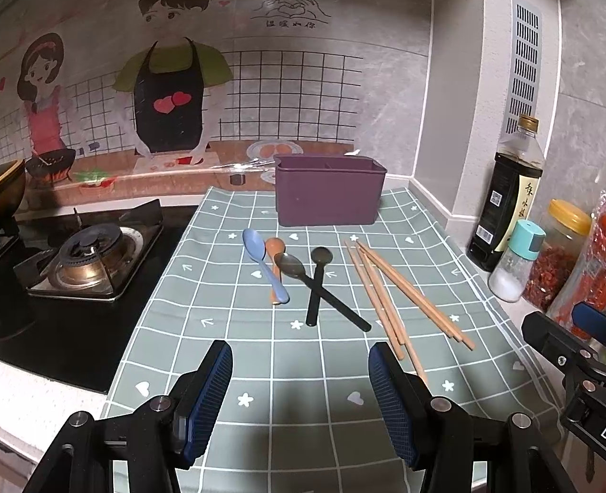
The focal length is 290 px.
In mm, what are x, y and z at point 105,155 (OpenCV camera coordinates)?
(-471, -229, 561)

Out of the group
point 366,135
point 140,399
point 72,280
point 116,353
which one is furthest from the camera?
point 366,135

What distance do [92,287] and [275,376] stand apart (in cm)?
28.5

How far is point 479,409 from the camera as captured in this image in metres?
0.212

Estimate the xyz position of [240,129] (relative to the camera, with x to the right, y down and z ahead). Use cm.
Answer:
(-12.9, -24.7, 57.1)

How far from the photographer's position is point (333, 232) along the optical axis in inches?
19.61

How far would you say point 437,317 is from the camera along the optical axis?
12.72 inches

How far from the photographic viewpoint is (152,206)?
1.491 ft

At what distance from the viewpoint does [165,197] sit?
1.996 ft

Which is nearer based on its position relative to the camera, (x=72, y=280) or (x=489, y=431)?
(x=489, y=431)

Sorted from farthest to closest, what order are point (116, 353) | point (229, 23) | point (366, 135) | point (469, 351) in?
point (366, 135) → point (229, 23) → point (469, 351) → point (116, 353)

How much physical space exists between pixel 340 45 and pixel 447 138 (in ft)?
0.913

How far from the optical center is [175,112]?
21.11 inches

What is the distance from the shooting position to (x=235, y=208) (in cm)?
56.3

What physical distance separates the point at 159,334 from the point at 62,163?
634 mm

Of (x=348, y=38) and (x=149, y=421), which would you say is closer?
(x=149, y=421)

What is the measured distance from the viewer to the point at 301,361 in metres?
0.271

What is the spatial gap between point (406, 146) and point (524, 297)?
0.402 m

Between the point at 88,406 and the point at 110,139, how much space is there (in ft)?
1.941

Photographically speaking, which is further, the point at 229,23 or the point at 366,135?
the point at 366,135

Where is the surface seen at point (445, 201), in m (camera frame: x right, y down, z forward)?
(0.267, -0.088, 0.501)

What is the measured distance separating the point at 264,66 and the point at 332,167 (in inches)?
9.93

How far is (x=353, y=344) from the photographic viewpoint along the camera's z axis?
293 mm
